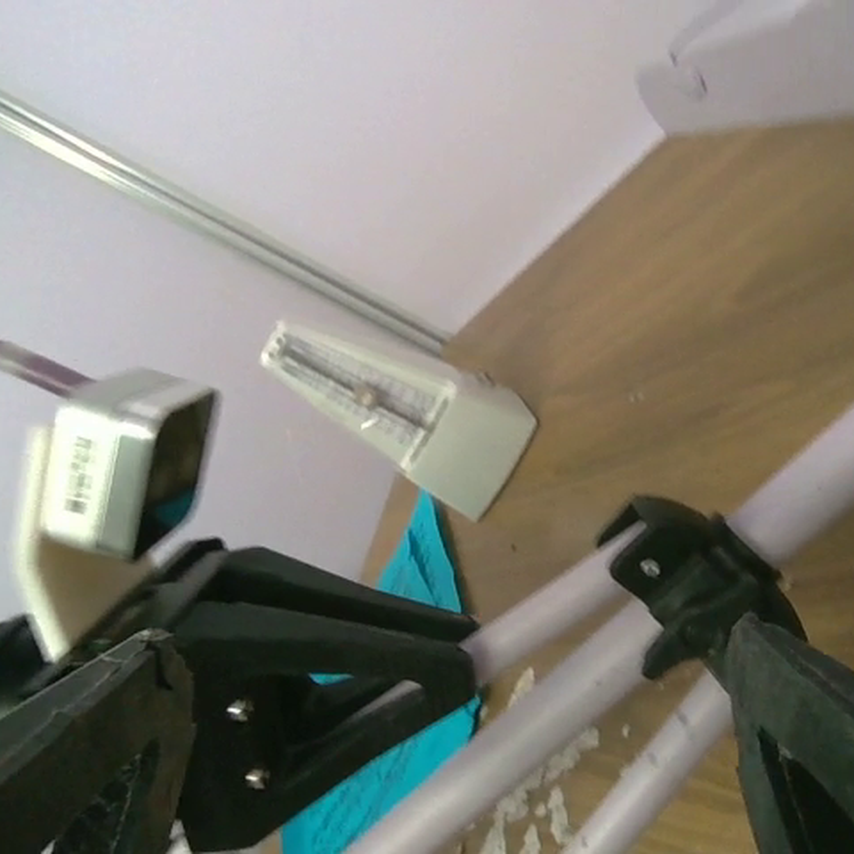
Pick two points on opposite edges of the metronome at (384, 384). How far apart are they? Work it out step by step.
Actual size ~ 19.5 cm
Edges: (290, 322), (512, 470)
Size in the image = sqrt((512 - 290)**2 + (470 - 322)**2) = 267 px
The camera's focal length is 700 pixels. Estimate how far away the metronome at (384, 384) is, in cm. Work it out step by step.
Depth = focal length * actual size / size in the image = 700 * 19.5 / 267 = 51.1 cm
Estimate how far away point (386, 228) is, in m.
0.795
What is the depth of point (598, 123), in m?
0.587
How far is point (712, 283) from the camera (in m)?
0.386
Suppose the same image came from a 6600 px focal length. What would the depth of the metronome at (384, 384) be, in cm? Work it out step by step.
Depth = focal length * actual size / size in the image = 6600 * 19.5 / 267 = 482.0 cm
